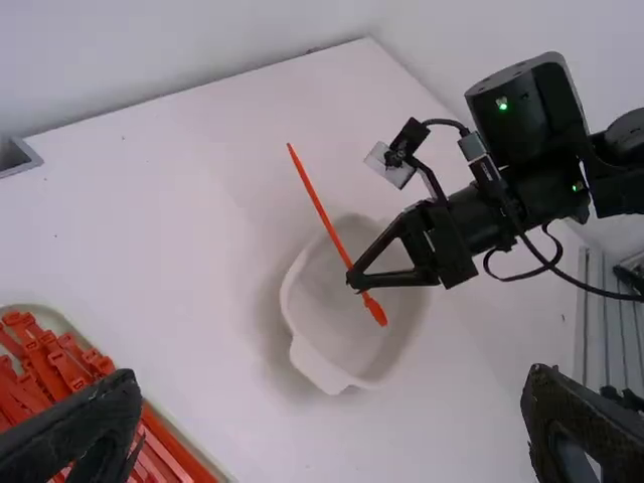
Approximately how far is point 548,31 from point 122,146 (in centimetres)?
76.5

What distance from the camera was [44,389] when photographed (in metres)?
0.255

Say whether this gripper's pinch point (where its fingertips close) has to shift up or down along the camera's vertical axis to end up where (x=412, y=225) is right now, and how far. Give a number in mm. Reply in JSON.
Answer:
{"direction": "up", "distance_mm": 51}

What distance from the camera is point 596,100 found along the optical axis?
74.1cm

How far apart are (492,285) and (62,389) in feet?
1.811

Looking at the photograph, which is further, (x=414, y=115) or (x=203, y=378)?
(x=414, y=115)

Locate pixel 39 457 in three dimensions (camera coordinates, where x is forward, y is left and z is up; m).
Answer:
(0.063, 0.047, -0.034)

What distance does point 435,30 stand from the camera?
83.0cm

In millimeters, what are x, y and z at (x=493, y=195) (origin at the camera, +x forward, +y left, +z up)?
(307, -128, 39)

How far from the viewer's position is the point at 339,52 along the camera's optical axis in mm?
769

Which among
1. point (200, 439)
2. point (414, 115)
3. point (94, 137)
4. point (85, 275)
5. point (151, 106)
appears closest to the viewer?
point (200, 439)

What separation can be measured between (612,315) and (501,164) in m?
0.554

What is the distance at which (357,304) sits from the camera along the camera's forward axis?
0.442m

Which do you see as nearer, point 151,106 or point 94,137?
point 94,137

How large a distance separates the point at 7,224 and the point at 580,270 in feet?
2.945

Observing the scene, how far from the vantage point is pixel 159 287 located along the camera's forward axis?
341 millimetres

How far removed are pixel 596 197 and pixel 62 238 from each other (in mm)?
417

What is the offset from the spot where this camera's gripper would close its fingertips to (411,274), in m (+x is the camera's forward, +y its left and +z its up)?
(0.243, -0.069, 0.010)

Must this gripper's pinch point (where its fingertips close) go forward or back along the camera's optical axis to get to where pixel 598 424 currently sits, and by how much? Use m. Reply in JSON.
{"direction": "back", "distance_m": 0.026}

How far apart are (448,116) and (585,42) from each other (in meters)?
0.273

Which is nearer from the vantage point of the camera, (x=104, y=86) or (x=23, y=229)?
(x=23, y=229)

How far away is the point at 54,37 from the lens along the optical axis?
328 mm

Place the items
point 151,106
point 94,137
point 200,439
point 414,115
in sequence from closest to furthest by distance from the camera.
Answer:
point 200,439 → point 94,137 → point 151,106 → point 414,115

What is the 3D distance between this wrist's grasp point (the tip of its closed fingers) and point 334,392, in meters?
0.249

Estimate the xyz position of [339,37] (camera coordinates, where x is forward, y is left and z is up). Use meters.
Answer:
(0.795, -0.018, 0.423)

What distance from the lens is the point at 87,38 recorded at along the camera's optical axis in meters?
0.351

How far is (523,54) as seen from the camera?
2.520ft
